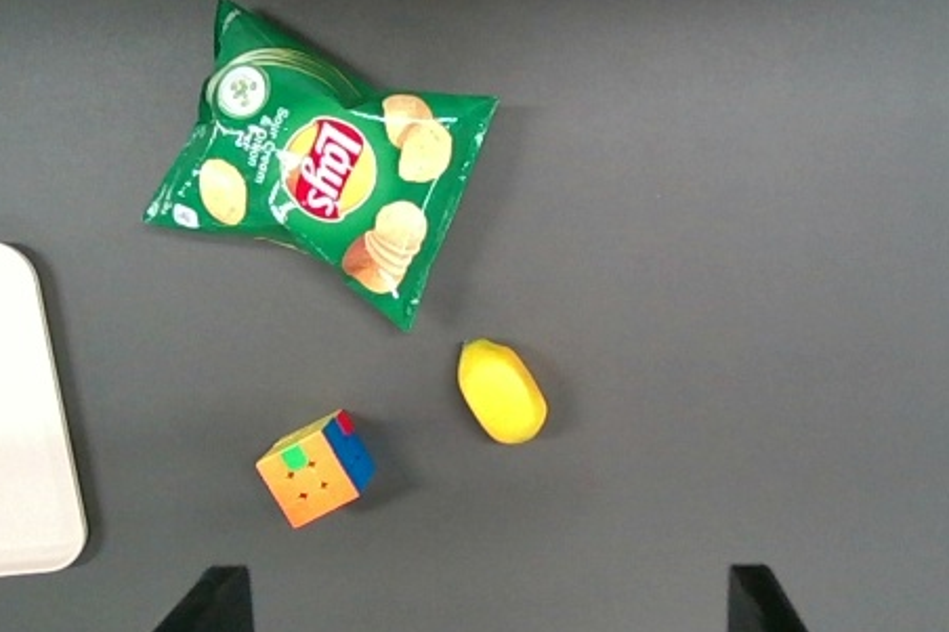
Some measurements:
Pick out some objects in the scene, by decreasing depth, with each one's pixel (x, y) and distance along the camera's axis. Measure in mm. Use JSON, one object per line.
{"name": "colorful puzzle cube", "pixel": [322, 467], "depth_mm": 549}
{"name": "green chip bag", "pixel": [286, 145], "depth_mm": 520}

